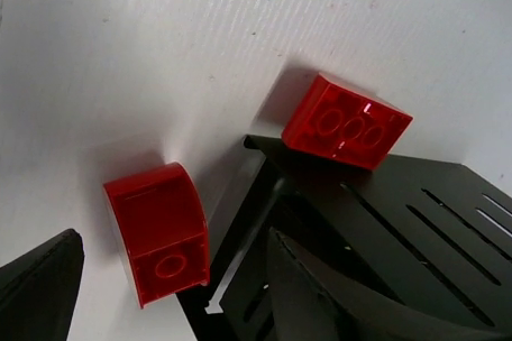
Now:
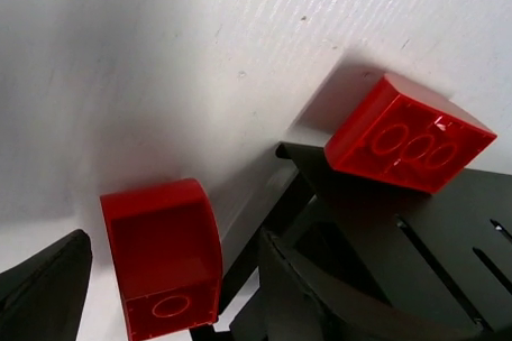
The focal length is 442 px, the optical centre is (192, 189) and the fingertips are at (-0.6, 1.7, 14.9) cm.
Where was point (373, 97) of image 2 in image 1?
[312, 90]
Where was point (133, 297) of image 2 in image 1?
[138, 255]
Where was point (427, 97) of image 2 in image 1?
[353, 88]
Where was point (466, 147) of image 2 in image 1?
[391, 128]
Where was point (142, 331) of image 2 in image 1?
[149, 291]
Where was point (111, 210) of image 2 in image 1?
[114, 190]
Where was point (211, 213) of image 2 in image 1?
[194, 187]
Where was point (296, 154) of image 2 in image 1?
[261, 143]
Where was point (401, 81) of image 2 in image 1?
[332, 78]
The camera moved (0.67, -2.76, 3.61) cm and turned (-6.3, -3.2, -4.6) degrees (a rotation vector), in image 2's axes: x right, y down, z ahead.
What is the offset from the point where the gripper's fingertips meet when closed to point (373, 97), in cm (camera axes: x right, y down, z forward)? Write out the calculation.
Same point in image 1: (312, 90)
Lens distortion: small
Corrected for the turn = (312, 90) rotated by (6.3, 3.2, 4.6) degrees = (353, 47)
Disparity in y = 47 - 97 = -50 px
Pixels from centre = 47 - 189 = -142 px
Depth = (focal length * move down - pixels from centre * move ahead) / disparity = (442 * (-2.76) - (-142) * 3.61) / (-50) = (-1219.92 - (-512.62)) / (-50) = -707.3 / (-50) = 14.1 cm
Right of the camera = (x - centre x) * depth / focal length = (373 - 192) * 14.1 / 442 = 5.8 cm
Down from the camera = (y - centre y) * depth / focal length = (97 - 189) * 14.1 / 442 = -2.9 cm
Offset = (right, down, depth) - fingertips = (5.8, -2.9, 14.1) - (-0.6, 1.7, 14.9) = (6.4, -4.6, -0.8) cm
Between the fingers? no
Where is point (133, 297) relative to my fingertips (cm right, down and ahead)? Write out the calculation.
Same point in image 1: (138, 255)
Lens distortion: small
Corrected for the turn = (138, 255) rotated by (6.3, 3.2, 4.6) degrees = (160, 202)
Disparity in y = 202 - 297 = -95 px
Pixels from centre = 202 - 189 = 13 px
Depth = (focal length * move down - pixels from centre * move ahead) / disparity = (442 * (-2.76) - 13 * 3.61) / (-95) = (-1219.92 - 46.93) / (-95) = -1266.85 / (-95) = 13.3 cm
Right of the camera = (x - centre x) * depth / focal length = (133 - 192) * 13.3 / 442 = -1.8 cm
Down from the camera = (y - centre y) * depth / focal length = (297 - 189) * 13.3 / 442 = 3.2 cm
Offset = (right, down, depth) - fingertips = (-1.8, 3.2, 13.3) - (-0.6, 1.7, 14.9) = (-1.2, 1.5, -1.6) cm
Between the fingers? yes
